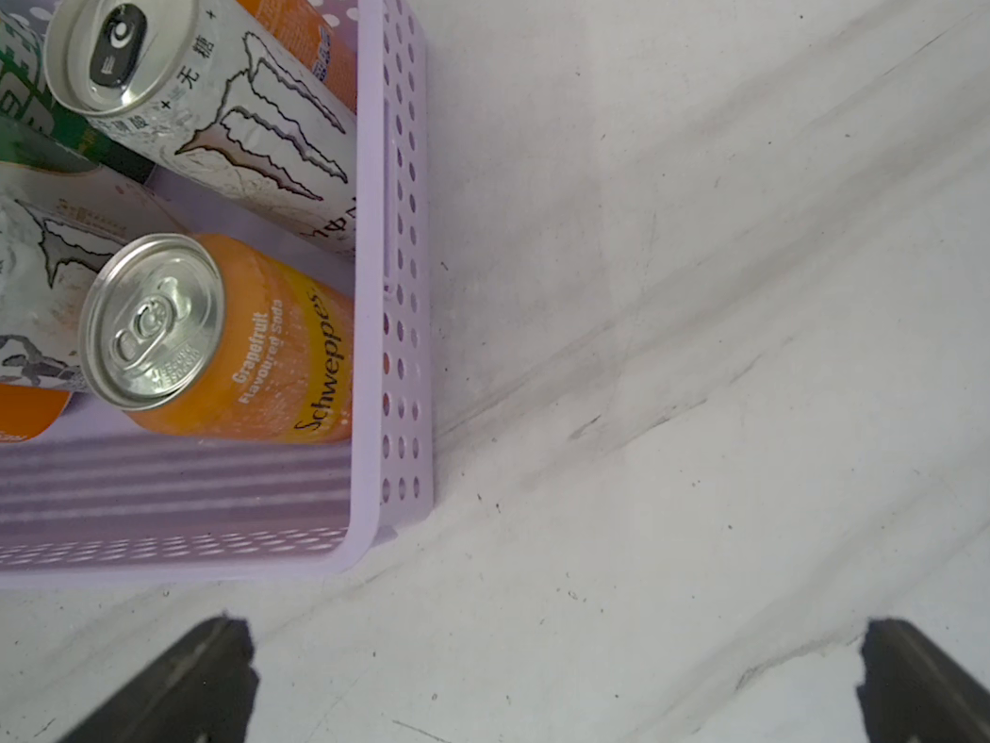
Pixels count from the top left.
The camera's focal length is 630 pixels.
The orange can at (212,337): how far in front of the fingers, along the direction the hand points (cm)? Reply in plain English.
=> The forward offset of the orange can at (212,337) from the gripper's fingertips along the tool axis is 10.6cm.
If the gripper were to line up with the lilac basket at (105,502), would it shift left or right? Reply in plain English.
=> The side of the gripper that the lilac basket at (105,502) is on is the left.
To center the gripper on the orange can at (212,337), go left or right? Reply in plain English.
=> With the gripper as reference, the orange can at (212,337) sits to the left.
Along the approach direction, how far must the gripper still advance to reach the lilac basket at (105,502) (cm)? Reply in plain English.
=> The lilac basket at (105,502) lies ahead of the gripper tips, along the gripper axis, by 17.9cm.
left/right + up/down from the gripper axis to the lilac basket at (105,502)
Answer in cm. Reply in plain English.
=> In the gripper's own frame, pointing the fingers straight at the lilac basket at (105,502) calls for a shift of 23.1cm left and 14.5cm down.
